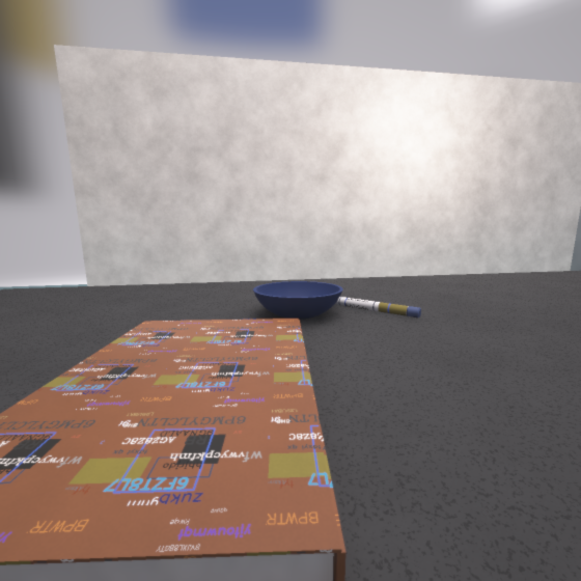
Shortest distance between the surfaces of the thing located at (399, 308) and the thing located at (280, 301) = 1.7 cm
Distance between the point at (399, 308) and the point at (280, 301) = 12.4 cm
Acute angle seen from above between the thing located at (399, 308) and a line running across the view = 38°
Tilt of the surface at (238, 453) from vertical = 90°
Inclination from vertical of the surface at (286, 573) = 0°
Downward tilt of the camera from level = 11°
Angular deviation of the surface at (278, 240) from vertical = 0°
